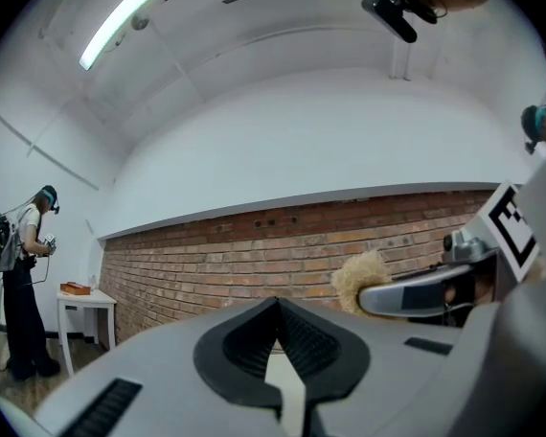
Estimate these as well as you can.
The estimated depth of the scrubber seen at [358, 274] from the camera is 5 in.
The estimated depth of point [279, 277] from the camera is 25 in.
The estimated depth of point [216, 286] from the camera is 27 in.
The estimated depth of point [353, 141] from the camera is 26 in.
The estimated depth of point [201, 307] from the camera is 26 in.
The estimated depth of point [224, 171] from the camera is 32 in.
